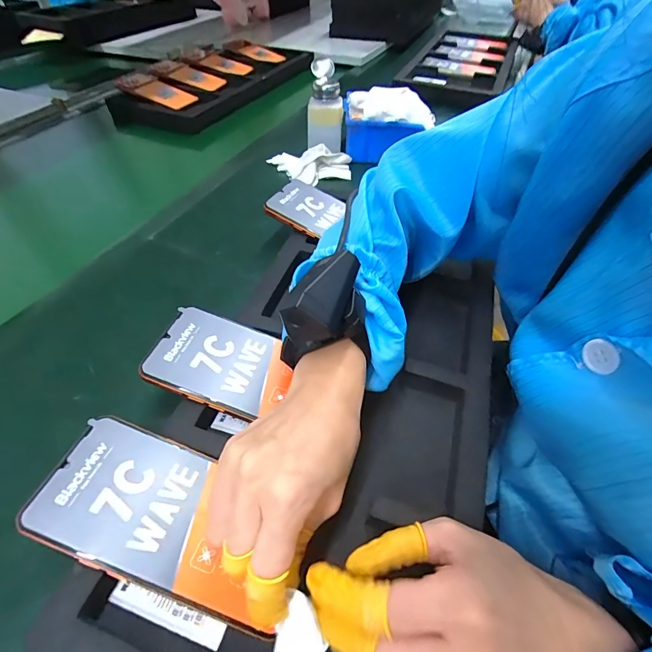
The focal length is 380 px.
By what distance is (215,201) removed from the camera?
0.504 metres

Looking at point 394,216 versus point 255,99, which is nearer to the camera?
point 394,216

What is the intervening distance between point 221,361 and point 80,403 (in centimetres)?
13.1

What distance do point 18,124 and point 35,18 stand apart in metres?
0.501

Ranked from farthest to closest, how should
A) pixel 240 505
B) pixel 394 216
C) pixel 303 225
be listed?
pixel 303 225 > pixel 394 216 > pixel 240 505

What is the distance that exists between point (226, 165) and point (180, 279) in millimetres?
236

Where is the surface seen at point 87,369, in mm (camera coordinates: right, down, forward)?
(-213, 38, 337)

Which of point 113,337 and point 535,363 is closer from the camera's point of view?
point 535,363

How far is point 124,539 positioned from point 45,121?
31.50 inches

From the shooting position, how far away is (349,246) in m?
0.296

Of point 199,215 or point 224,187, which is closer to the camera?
point 199,215

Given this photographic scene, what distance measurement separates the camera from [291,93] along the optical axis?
834 mm

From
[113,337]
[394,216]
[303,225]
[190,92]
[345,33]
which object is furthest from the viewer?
[345,33]

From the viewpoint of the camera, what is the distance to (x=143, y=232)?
460 mm

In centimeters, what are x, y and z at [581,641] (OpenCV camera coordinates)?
(12.6, 15.6, 18.6)

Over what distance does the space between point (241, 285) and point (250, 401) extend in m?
0.177

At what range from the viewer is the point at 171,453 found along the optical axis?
0.250 m

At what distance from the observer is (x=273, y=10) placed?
115.9cm

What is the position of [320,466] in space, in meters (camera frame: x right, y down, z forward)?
(-0.003, 0.076, 0.205)

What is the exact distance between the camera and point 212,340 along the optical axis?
1.008 ft

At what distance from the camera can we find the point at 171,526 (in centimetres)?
22.6

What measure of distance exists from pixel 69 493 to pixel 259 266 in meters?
0.285

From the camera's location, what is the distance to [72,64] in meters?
0.959
